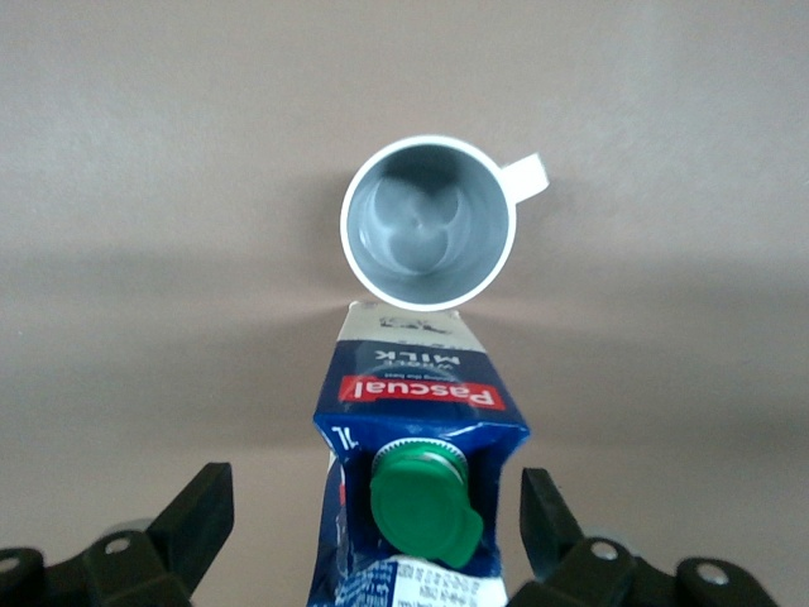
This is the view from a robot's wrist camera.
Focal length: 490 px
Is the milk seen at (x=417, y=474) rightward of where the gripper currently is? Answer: yes
